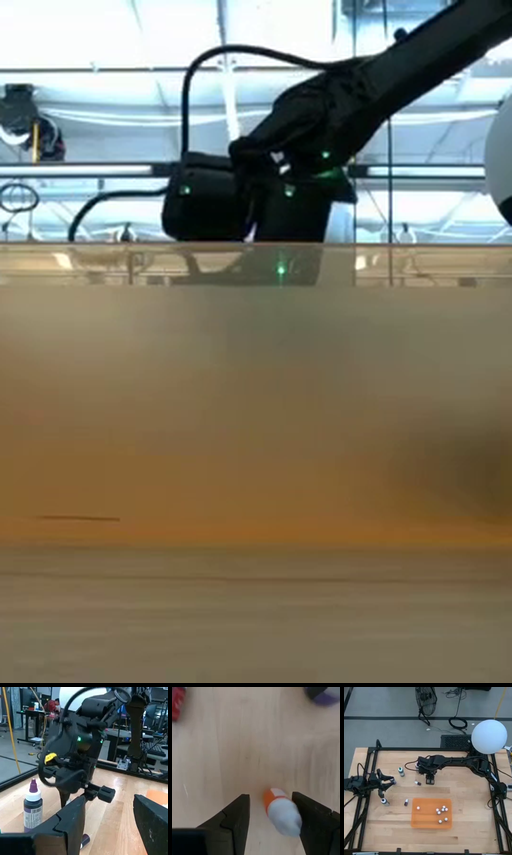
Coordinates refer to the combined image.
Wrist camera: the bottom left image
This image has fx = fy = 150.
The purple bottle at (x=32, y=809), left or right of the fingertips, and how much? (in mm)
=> 125 mm to the left
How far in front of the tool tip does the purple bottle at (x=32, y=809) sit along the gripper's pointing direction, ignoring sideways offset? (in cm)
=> 14.2 cm
